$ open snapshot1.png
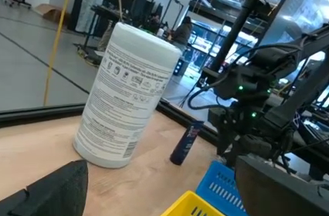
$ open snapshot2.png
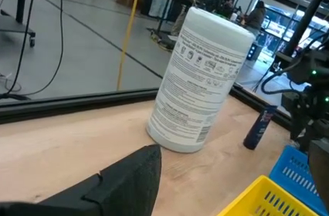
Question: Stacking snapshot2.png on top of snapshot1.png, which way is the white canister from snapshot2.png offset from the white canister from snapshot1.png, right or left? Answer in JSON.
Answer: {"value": "right"}

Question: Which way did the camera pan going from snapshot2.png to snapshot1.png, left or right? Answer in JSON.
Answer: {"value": "right"}

